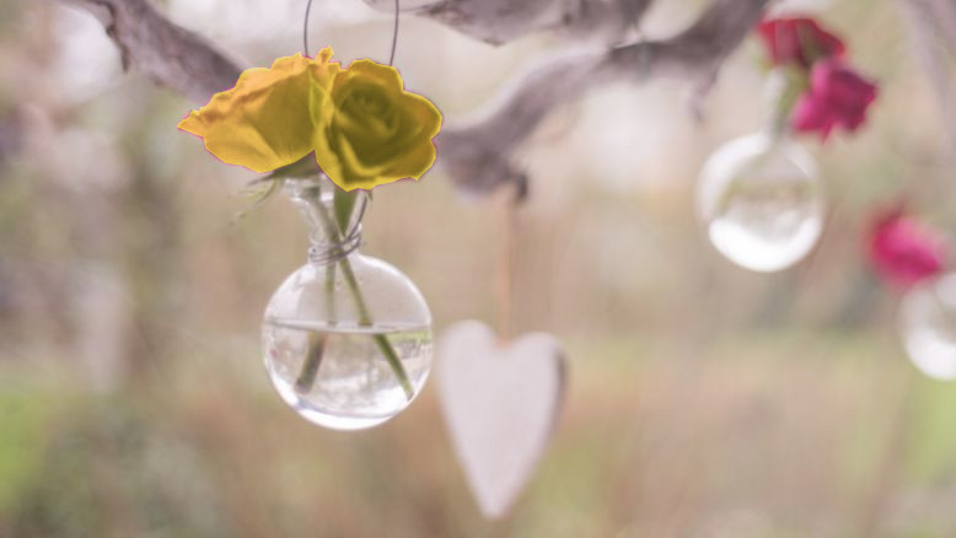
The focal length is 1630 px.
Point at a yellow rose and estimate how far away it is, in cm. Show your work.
Pixel: (264, 113)
Edge pixels: (208, 150), (339, 65)
Span in pixels = sqrt((339 - 208)^2 + (150 - 65)^2) = 156 px
Real span: about 6.7 cm
Depth = focal length * real span / span in pixels = 1630 * 6.7 / 156 = 70.0 cm
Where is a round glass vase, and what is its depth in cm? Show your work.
Pixel: (345, 319)
Edge pixels: (321, 175), (360, 428)
Span in pixels = sqrt((360 - 321)^2 + (428 - 175)^2) = 256 px
Real span: about 11.8 cm
Depth = focal length * real span / span in pixels = 1630 * 11.8 / 256 = 75.1 cm
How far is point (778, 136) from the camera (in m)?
1.085
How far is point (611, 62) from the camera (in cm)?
87.0
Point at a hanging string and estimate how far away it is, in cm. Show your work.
Pixel: (506, 268)
Edge pixels: (501, 339), (511, 197)
Span in pixels = sqrt((511 - 501)^2 + (339 - 197)^2) = 142 px
Real span: about 8.6 cm
Depth = focal length * real span / span in pixels = 1630 * 8.6 / 142 = 98.7 cm
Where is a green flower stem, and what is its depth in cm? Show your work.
Pixel: (363, 317)
Edge pixels: (316, 197), (407, 398)
Span in pixels = sqrt((407 - 316)^2 + (398 - 197)^2) = 221 px
Real span: about 10.1 cm
Depth = focal length * real span / span in pixels = 1630 * 10.1 / 221 = 74.5 cm
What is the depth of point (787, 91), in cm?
108.1
